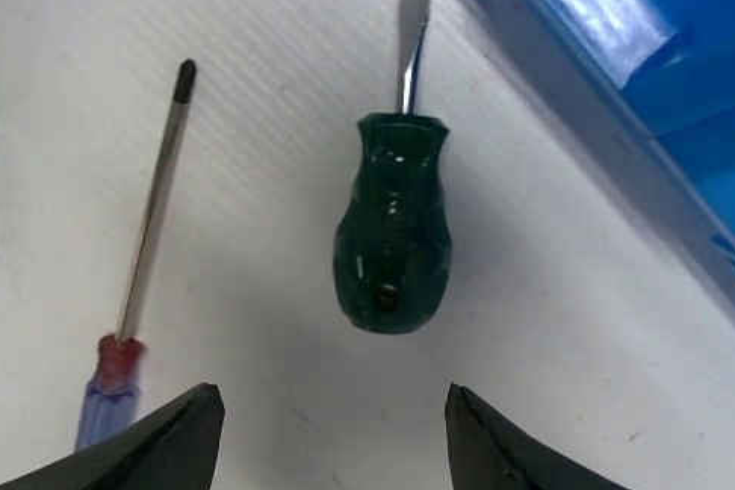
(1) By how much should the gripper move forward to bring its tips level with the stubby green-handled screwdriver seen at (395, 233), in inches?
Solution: About 1.5 in
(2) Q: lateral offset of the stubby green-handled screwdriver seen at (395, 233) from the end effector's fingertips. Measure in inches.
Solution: 0.6 in to the right
